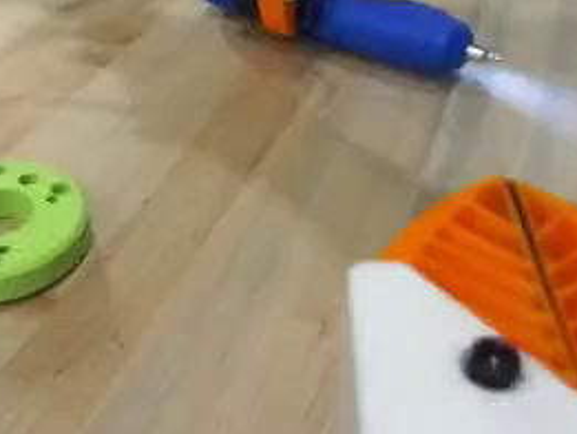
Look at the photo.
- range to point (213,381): 351 millimeters
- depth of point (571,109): 531 millimeters
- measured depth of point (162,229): 424 millimeters
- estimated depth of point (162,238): 420 millimeters
